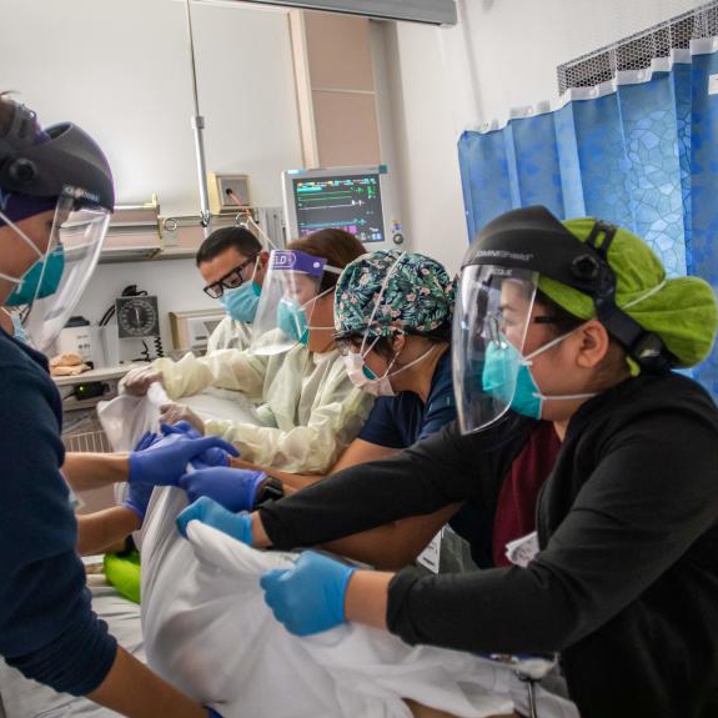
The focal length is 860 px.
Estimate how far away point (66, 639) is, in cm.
76.0
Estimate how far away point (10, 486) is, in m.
0.702
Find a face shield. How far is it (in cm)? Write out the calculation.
Location: (491, 342)
Endpoints: (481, 428), (498, 265)
Span in pixels = sqrt((498 - 481)**2 + (428 - 265)**2) = 164 px
True span ~ 18.4 cm
Distance = focal length * true span / span in pixels = 860 * 18.4 / 164 = 96.5 cm
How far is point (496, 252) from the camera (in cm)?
92.9
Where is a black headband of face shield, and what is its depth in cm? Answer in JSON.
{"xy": [13, 162], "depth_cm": 82.0}
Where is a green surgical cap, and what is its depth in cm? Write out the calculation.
Location: (648, 296)
Endpoints: (563, 225), (716, 335)
Span in pixels = sqrt((716 - 563)**2 + (335 - 225)**2) = 188 px
True span ~ 19.7 cm
Distance = focal length * true span / span in pixels = 860 * 19.7 / 188 = 90.1 cm
